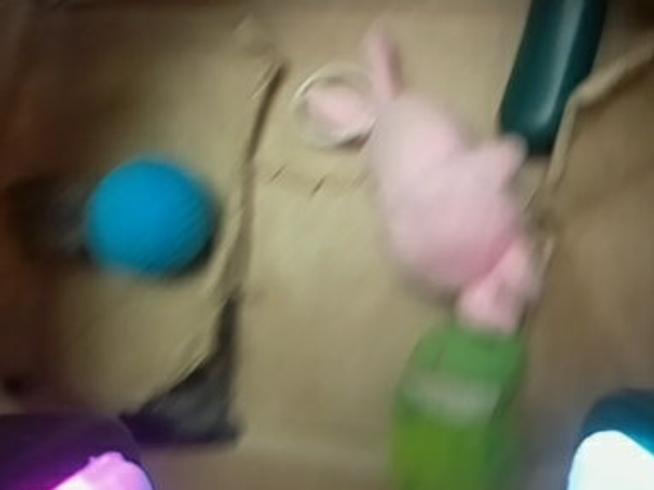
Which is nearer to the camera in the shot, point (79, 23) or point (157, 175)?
point (157, 175)

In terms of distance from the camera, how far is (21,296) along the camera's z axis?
0.714 ft

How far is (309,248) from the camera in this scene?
0.207 metres

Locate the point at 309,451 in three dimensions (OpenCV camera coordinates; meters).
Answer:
(-0.007, 0.077, 0.208)

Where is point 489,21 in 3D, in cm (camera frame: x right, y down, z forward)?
(5.9, -8.2, 20.2)

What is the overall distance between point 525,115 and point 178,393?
0.509 feet

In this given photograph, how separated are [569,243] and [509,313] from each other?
0.043 meters

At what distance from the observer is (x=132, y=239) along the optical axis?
7.09 inches

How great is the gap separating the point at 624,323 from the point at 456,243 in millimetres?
80

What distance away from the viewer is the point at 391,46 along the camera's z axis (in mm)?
206

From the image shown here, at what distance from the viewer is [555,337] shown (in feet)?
0.639

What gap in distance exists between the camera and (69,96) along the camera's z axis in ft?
0.732

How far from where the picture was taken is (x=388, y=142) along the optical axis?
174 millimetres

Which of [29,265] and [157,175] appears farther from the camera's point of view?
[29,265]

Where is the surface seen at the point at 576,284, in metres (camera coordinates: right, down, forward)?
(0.087, 0.014, 0.194)

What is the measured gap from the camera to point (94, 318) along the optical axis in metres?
0.219

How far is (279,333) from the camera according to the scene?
20.9 cm

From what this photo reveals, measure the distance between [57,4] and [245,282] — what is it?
0.130 meters

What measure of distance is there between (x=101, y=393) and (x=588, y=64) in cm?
21.2

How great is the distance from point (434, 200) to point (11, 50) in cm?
16.4
